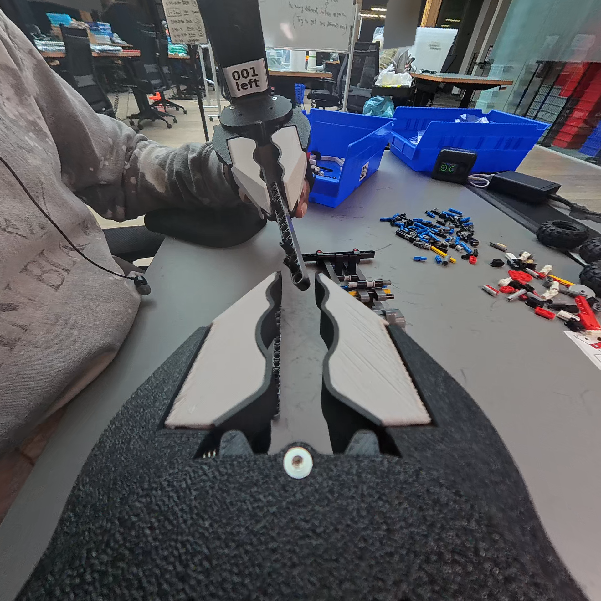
Operator: How far back from the lens is the surface at (583, 26)?
[a] 3.26 m [b] 2.02 m
Robot: [a]
Operator: What is the distance between the camera and the surface at (233, 285)?
[a] 0.67 m [b] 0.45 m [c] 0.20 m [d] 0.30 m
Robot: [d]
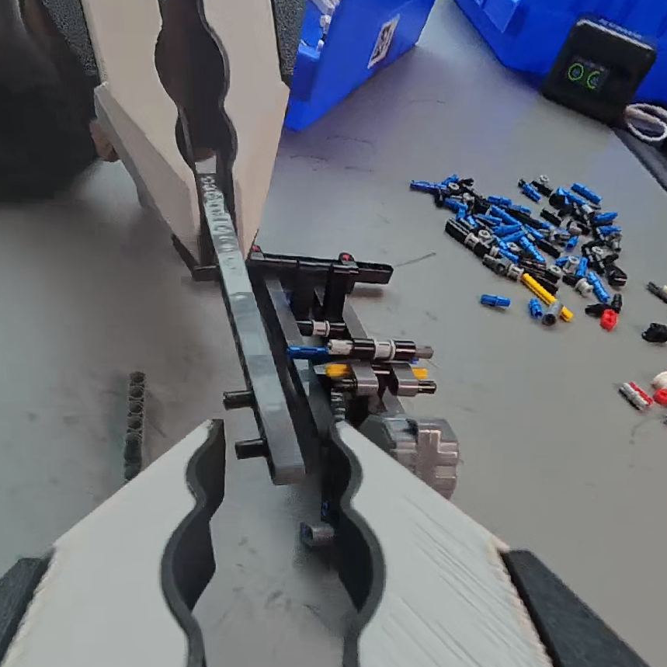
Operator: How far back from the lens is the surface at (561, 528)?
[a] 0.26 m [b] 0.12 m
Robot: [a]
Operator: What is the distance between the camera and the surface at (519, 19)?
[a] 0.17 m [b] 0.66 m [c] 0.08 m [d] 0.33 m
Robot: [b]
